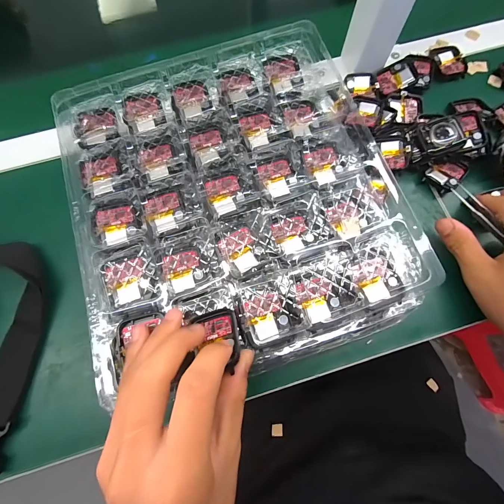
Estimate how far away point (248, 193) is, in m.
0.234
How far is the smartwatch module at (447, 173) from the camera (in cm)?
29.9
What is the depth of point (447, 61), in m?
0.339
